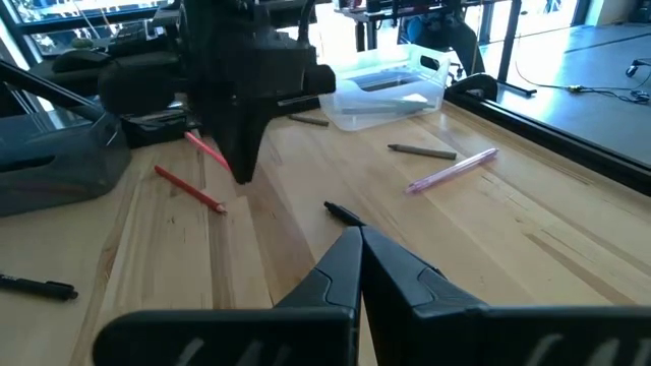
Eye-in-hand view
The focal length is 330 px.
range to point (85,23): 111 inches
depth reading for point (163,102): 9 inches
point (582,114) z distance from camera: 95 inches
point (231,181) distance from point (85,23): 135 inches
